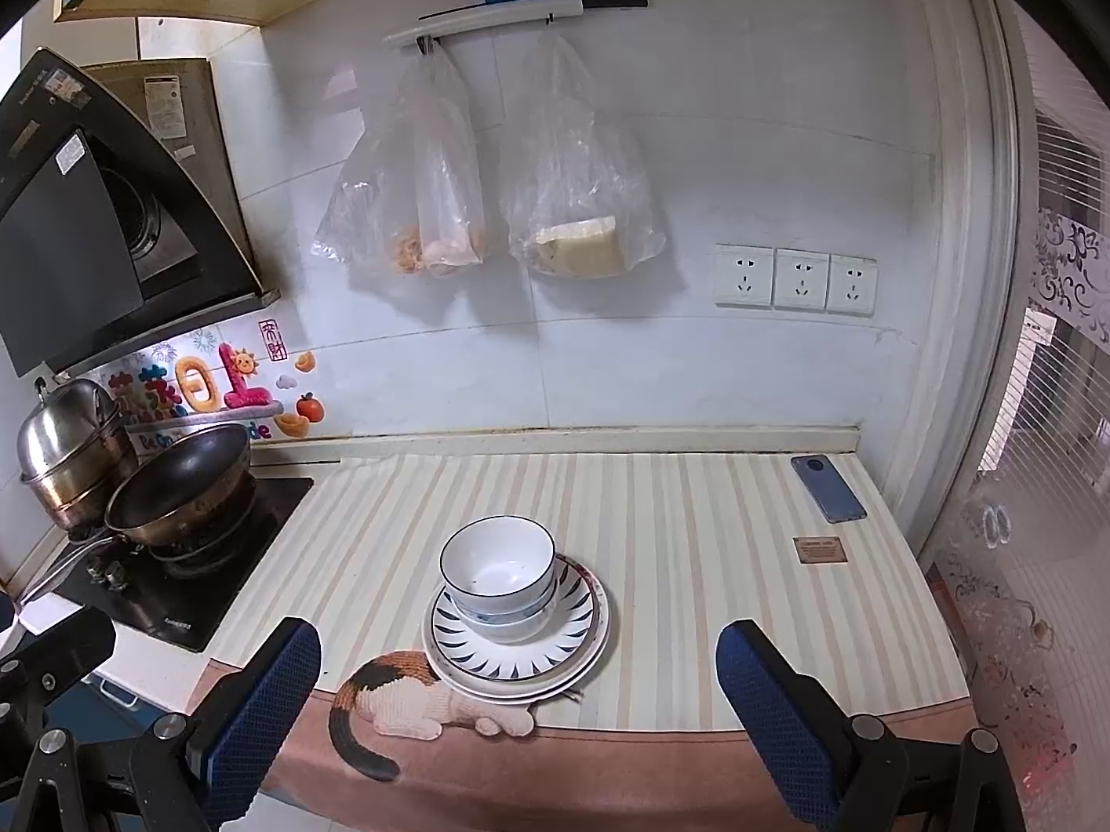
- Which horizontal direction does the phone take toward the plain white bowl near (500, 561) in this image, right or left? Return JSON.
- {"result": "left"}
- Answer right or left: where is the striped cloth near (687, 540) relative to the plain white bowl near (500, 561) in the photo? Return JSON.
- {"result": "right"}
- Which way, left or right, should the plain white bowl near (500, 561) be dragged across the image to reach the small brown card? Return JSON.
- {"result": "right"}
